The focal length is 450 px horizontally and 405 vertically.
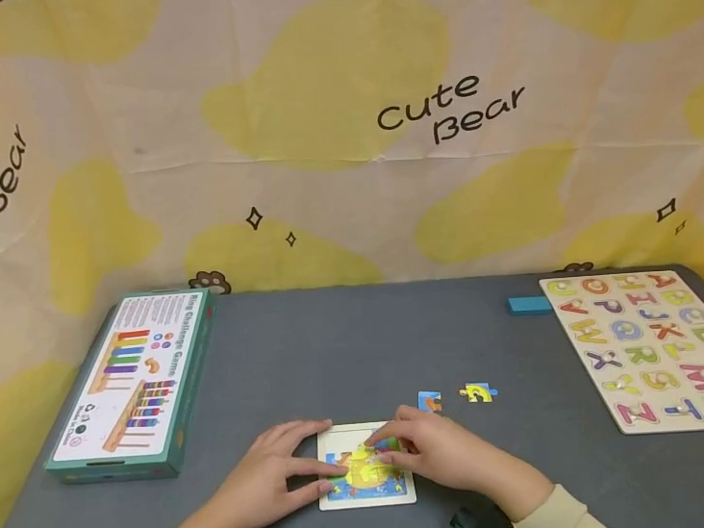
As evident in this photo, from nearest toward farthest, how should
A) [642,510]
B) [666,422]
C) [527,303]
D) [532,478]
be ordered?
[532,478], [642,510], [666,422], [527,303]

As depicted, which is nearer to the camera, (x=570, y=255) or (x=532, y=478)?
(x=532, y=478)

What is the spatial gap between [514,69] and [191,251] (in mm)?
551

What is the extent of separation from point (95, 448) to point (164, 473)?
89 mm

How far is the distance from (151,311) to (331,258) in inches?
11.93

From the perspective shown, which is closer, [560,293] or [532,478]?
[532,478]

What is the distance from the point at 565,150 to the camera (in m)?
0.65

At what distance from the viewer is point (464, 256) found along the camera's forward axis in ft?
2.53

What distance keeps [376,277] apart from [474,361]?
0.23m

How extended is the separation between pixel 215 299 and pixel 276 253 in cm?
15.4

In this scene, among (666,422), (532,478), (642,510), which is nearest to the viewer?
(532,478)

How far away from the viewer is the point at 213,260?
75.8 centimetres

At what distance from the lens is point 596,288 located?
76.1cm

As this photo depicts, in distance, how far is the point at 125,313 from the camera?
0.71 metres

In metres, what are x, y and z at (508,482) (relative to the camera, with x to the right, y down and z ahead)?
(0.152, 0.235, 0.436)

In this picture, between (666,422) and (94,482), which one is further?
(666,422)

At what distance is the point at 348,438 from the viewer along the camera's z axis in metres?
0.57

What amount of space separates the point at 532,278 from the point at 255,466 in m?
0.57

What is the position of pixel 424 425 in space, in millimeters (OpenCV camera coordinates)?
(80, 199, 500)

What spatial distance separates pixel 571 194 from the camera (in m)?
0.70

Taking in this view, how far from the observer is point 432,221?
2.326 feet

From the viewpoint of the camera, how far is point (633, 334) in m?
0.68

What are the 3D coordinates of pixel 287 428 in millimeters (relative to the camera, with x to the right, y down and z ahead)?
(-79, 222, 542)
